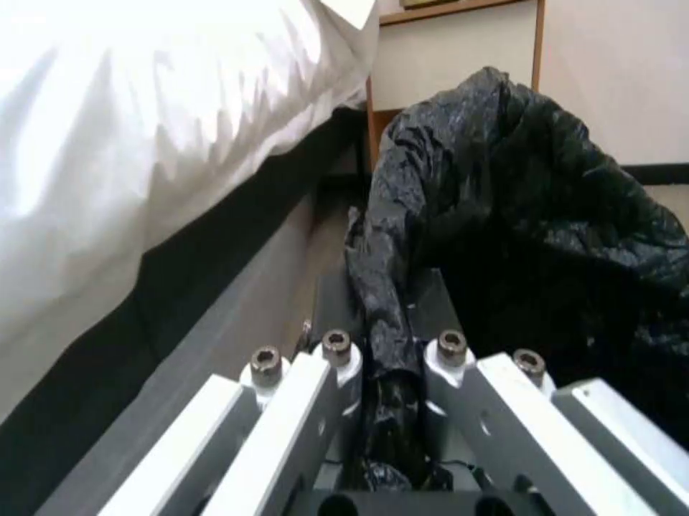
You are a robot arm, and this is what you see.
Q1. Depth reading at the surface at (255, 143)?
A1. Approximately 476 mm.

Q2. Give me the depth of the surface at (362, 97).
A2. That's 892 mm.

Q3. quick q: the surface at (641, 215) under 400 mm from the cam?
A3. Yes

Q4. Where along the depth axis is the surface at (99, 77), counting from the camera?
A4. About 264 mm.

